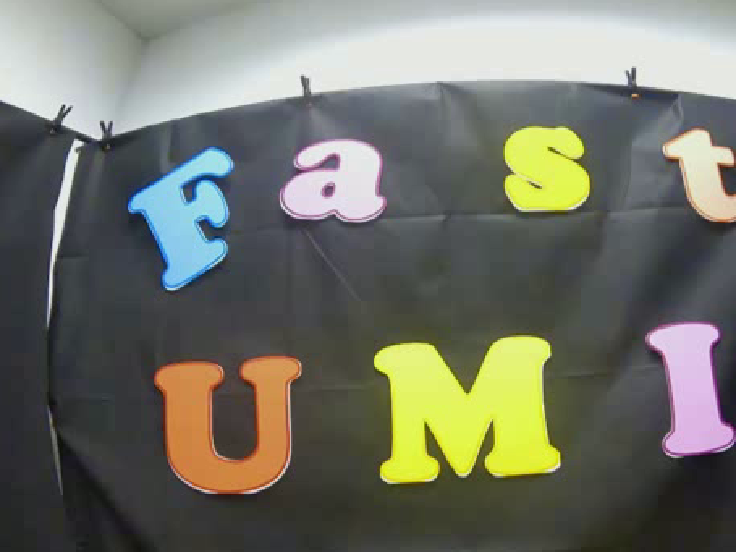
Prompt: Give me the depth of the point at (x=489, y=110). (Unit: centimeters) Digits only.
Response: 112.7

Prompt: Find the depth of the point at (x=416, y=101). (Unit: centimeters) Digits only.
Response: 115.8

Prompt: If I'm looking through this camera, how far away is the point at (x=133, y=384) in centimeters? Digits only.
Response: 99.4

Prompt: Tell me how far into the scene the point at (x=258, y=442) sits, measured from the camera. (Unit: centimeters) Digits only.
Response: 93.2

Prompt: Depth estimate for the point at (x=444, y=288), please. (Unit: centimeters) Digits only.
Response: 99.9

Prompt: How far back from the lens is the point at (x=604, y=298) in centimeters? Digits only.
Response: 94.1

